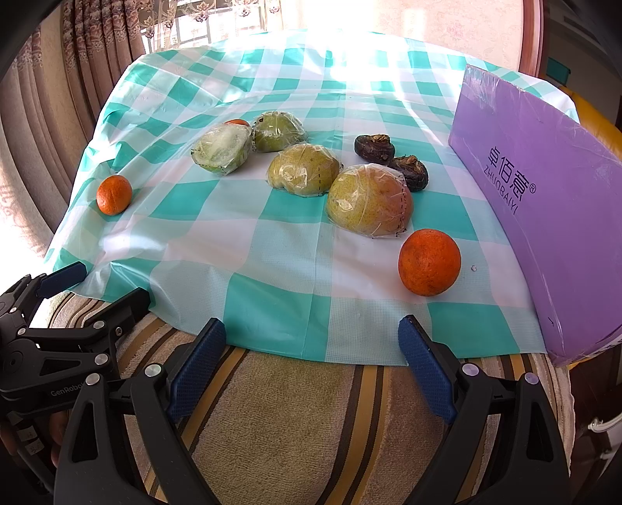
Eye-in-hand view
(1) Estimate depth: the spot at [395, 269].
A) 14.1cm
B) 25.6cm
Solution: A) 14.1cm
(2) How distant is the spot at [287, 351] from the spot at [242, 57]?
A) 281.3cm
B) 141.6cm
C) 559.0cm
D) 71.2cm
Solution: D) 71.2cm
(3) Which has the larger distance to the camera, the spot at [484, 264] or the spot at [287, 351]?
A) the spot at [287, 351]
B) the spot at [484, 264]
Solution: B) the spot at [484, 264]
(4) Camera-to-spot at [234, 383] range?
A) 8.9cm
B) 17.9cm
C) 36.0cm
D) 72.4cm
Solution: A) 8.9cm
